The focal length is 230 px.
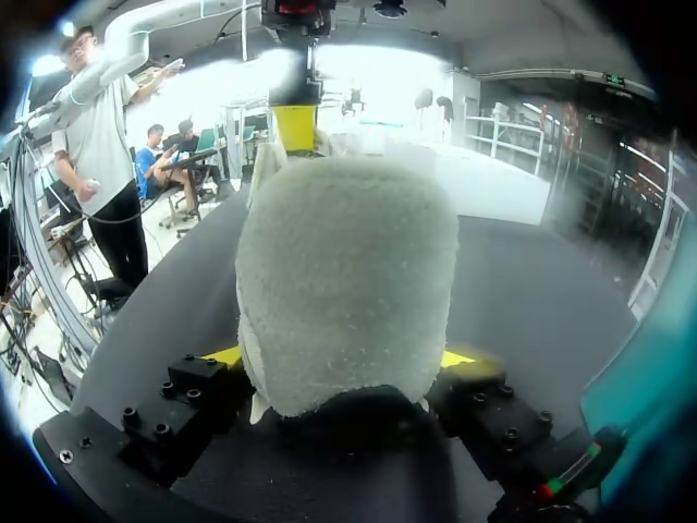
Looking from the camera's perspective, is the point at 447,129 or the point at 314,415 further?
the point at 447,129

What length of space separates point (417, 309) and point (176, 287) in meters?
0.220

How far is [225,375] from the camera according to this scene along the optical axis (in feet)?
0.228

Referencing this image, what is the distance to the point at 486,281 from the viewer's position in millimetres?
200

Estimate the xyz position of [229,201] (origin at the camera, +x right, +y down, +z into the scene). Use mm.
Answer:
(-214, -118, 391)

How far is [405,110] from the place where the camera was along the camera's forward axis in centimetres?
355.8

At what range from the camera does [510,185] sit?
310mm

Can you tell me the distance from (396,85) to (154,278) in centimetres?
473.5

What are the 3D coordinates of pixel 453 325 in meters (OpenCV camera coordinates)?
(0.085, 0.047, 0.156)

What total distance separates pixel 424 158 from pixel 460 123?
15.697 feet

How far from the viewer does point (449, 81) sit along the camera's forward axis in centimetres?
315.0

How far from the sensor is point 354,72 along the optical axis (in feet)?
4.038

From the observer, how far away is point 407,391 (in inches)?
2.59

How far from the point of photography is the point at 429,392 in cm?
7.9

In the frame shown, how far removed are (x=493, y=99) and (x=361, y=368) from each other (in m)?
5.441

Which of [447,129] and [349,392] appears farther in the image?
[447,129]

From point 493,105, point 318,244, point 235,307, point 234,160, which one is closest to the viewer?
point 318,244

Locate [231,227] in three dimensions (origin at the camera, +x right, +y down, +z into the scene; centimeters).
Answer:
(-15.3, -4.9, 29.1)

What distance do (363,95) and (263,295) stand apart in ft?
5.899

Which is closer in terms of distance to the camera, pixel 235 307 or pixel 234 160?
pixel 235 307

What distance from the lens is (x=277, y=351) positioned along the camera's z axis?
6.1cm

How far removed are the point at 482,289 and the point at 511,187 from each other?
0.261 meters

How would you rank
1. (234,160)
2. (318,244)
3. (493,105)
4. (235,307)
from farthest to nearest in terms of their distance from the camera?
1. (493,105)
2. (234,160)
3. (235,307)
4. (318,244)
